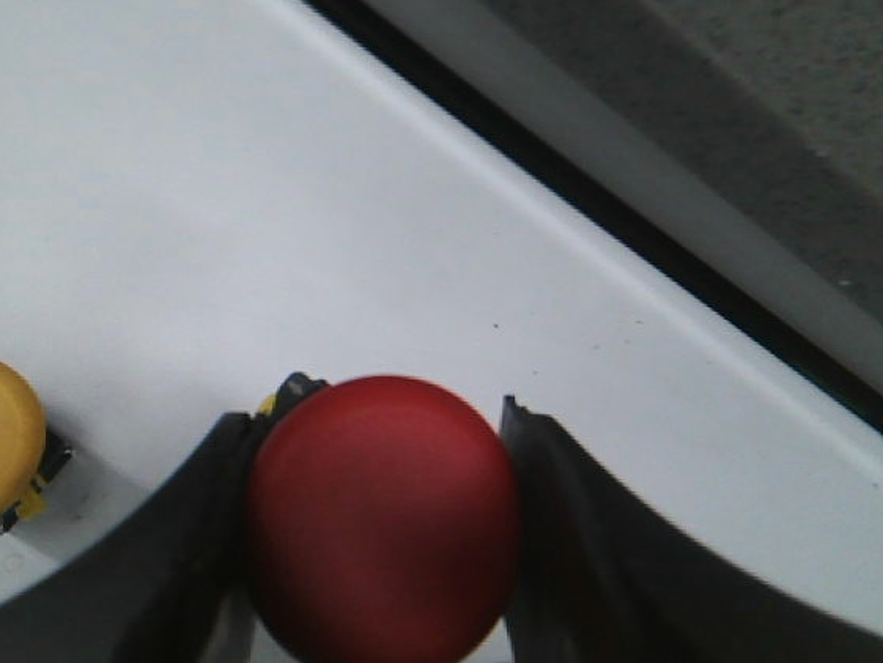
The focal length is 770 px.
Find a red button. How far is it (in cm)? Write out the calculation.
Pixel: (384, 507)
Opposite edges: (247, 530), (518, 530)
Apparent size = 518 − 247 = 271 px
Physical size ≈ 3.6 cm
Depth = focal length × physical size / apparent size = 770 × 3.6 / 271 = 10.2 cm
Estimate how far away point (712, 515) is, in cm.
30.1
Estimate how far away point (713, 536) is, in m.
0.299
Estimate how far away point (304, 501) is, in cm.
10.1
